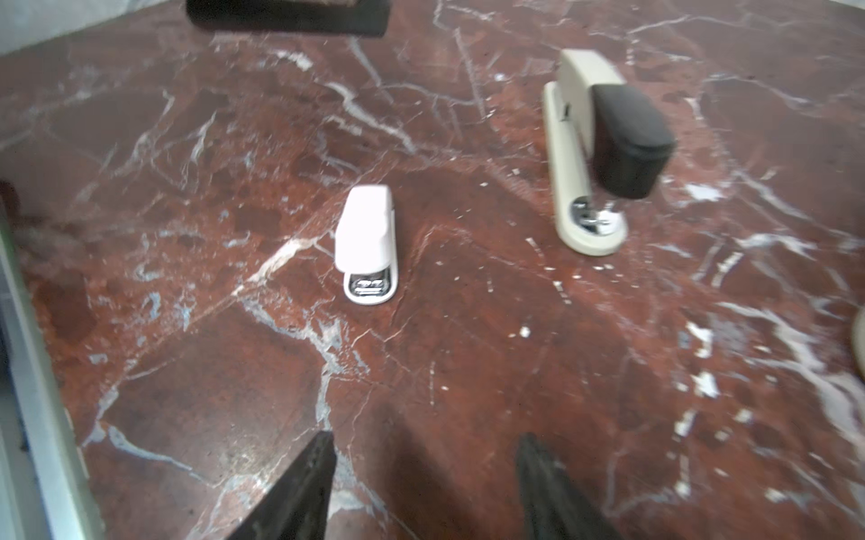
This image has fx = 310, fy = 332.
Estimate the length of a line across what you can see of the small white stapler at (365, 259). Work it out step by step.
Actual size: about 5.9 cm
Opposite edges: (360, 185), (369, 304)
Apparent size = sqrt((369 - 360)^2 + (304 - 185)^2) = 119 px
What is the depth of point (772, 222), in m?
0.186
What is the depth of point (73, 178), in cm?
21.5
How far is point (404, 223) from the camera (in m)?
0.190
